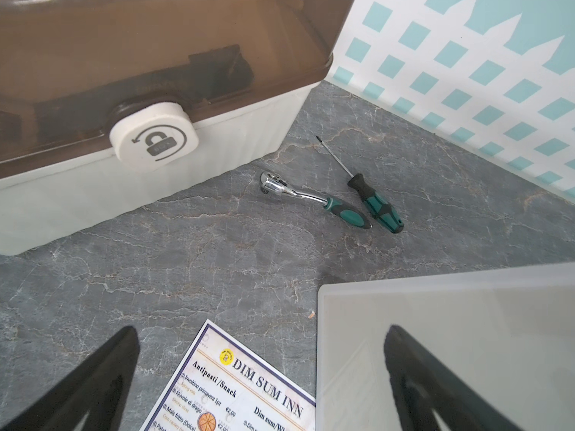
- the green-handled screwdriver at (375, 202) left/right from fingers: 0.151 m to the right
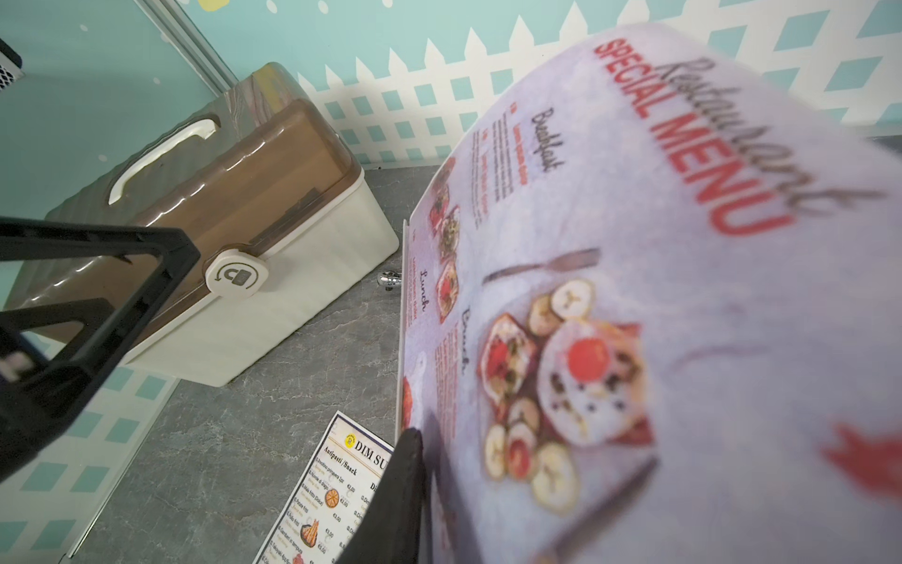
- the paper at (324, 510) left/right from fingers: 0.120 m to the left
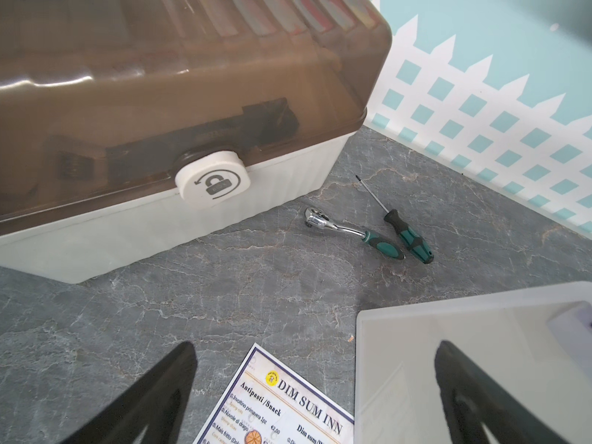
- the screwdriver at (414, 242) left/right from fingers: 0.144 m to the right
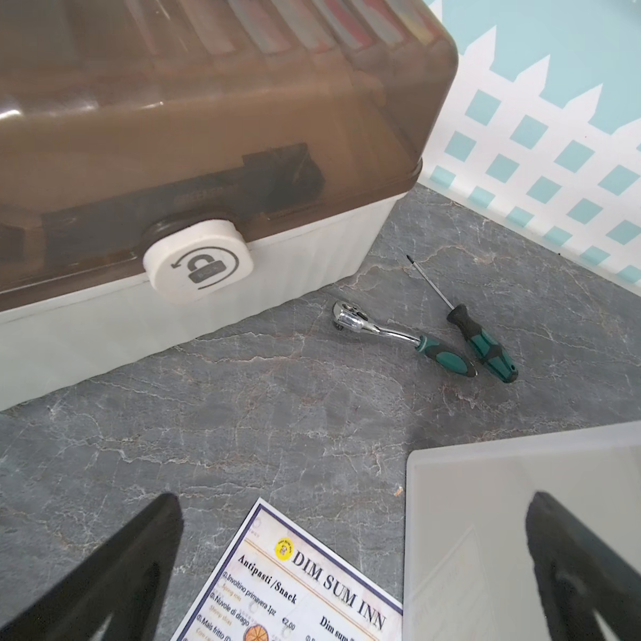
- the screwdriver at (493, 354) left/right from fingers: 0.141 m to the right
